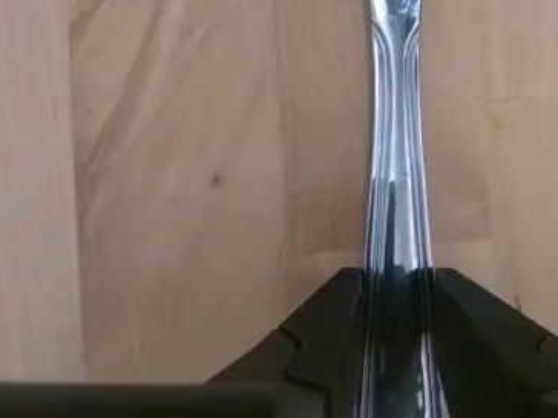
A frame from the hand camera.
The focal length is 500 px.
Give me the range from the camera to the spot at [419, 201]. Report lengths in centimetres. 10.8 centimetres
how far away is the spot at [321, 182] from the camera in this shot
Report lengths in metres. 0.112 metres
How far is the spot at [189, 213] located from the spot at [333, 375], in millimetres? 62 millimetres
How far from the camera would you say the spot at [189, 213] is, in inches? 4.5 inches
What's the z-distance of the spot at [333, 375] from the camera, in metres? 0.063 metres
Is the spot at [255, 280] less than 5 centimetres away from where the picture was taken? No
